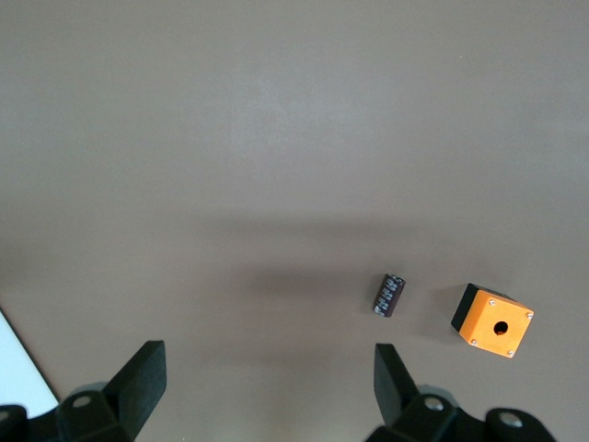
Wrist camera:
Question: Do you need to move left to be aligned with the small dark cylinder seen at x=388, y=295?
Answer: No

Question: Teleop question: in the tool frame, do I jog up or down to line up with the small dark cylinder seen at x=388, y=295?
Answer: down

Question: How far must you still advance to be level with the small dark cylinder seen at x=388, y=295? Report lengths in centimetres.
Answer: 36.6

